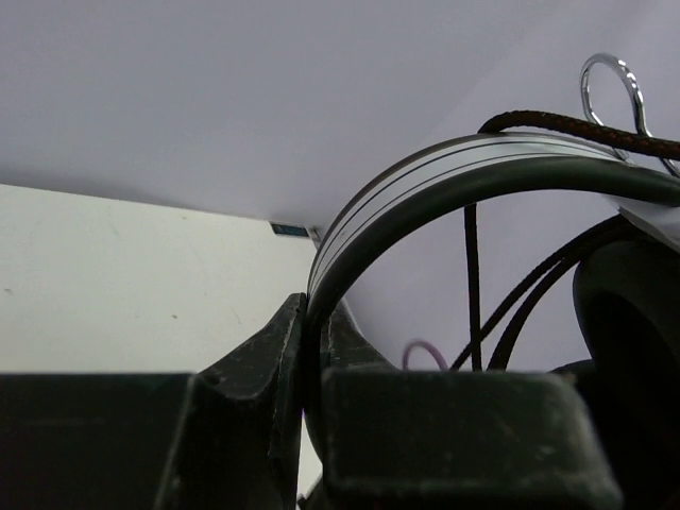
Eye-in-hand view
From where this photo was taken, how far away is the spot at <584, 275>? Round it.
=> ~6in.
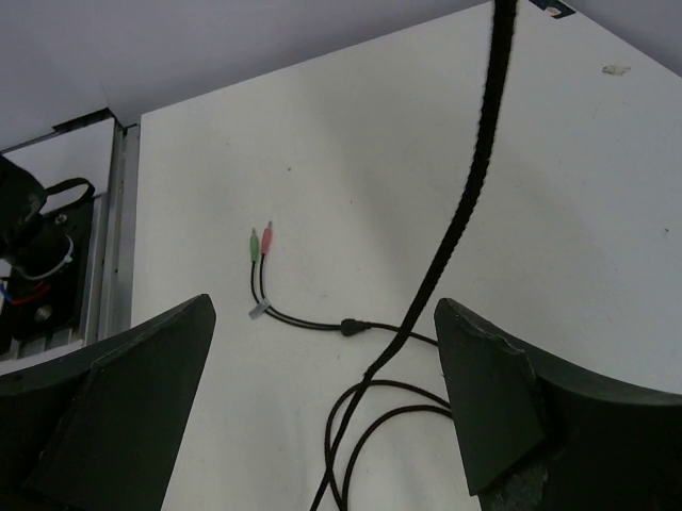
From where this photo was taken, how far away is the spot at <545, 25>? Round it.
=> ~24in.
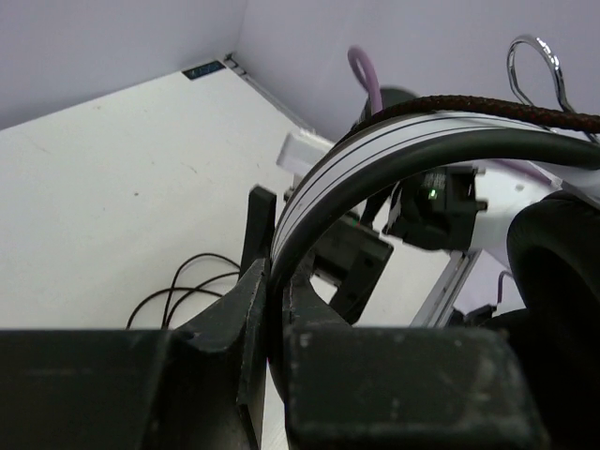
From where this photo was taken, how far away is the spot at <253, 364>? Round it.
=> ~3in.
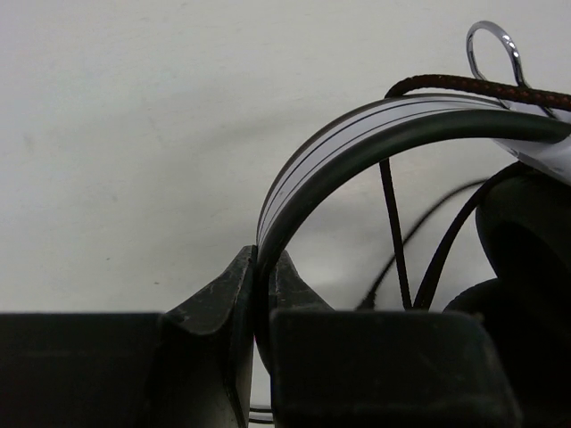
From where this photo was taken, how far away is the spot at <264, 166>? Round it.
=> ~12in.
